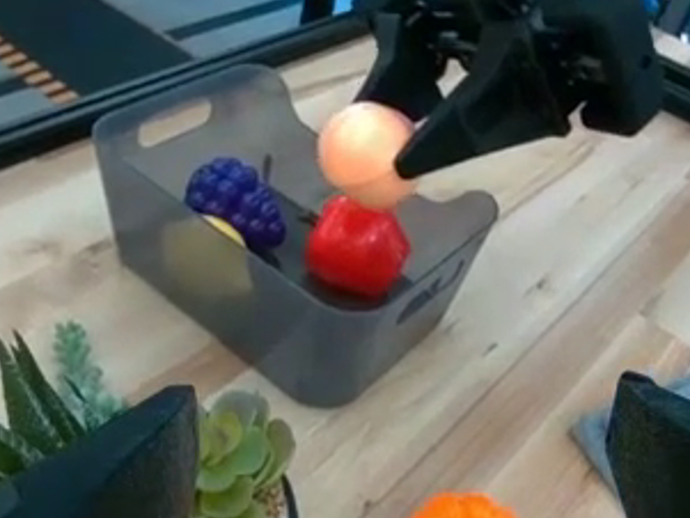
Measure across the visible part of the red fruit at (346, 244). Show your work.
Physical span ≈ 5.4 cm
Endpoints: (311, 234), (403, 262)
Span in pixels = √((403 − 311)² + (262 − 234)²) = 96 px
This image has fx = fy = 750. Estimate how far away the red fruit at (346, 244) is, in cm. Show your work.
Distance = focal length × physical span ÷ span in pixels = 750 × 5.4 ÷ 96 = 42.2 cm
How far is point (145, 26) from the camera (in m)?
2.604
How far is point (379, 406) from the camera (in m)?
0.395
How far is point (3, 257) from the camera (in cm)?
43.0
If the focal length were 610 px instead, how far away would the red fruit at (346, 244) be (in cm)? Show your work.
Distance = focal length × physical span ÷ span in pixels = 610 × 5.4 ÷ 96 = 34.3 cm
